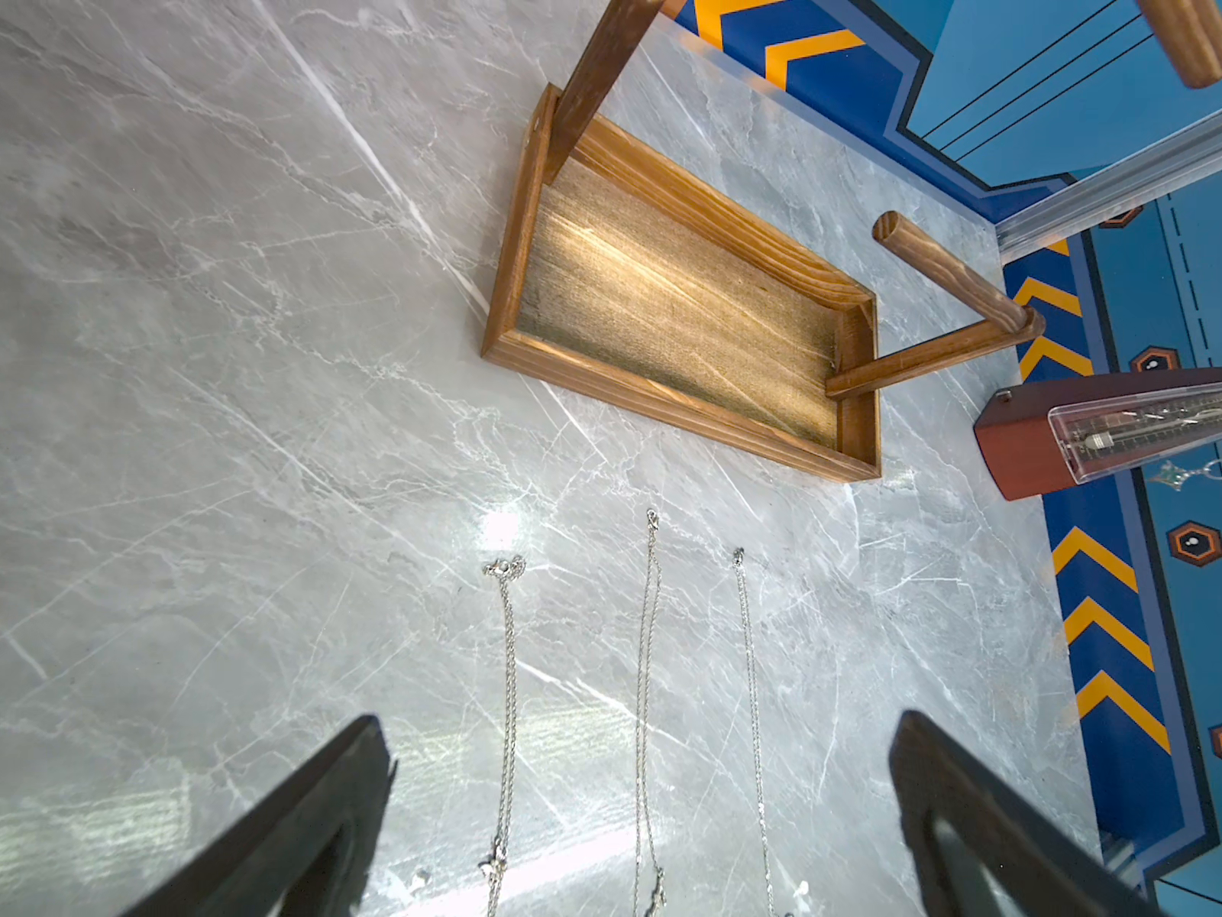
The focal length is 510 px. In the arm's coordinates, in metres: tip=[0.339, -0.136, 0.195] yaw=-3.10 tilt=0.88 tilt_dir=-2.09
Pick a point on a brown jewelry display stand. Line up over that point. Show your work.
Brown jewelry display stand: at (661, 303)
Where the gripper would land: (435, 647)
Offset right in the picture ≈ 0.126 m
Offset up in the picture ≈ 0.201 m
Picture right, in the arm's axes = (cos(yaw), sin(yaw)) = (cos(-3.10), sin(-3.10)) = (-0.999, -0.042)
Picture up, in the arm's axes = (-sin(yaw), cos(yaw)) = (0.042, -0.999)
Move = offset right × picture right + offset up × picture up = 0.126 × (-0.999, -0.042) + 0.201 × (0.042, -0.999) = (-0.117, -0.206) m
Target = tip + move = (0.339, -0.136) + (-0.117, -0.206) = (0.222, -0.342) m
Length of the move = √((-0.117)² + (-0.206)²) = 0.237 m
Lined up before the move (within 0.02 m)? 0.237 ≥ 0.02, so no
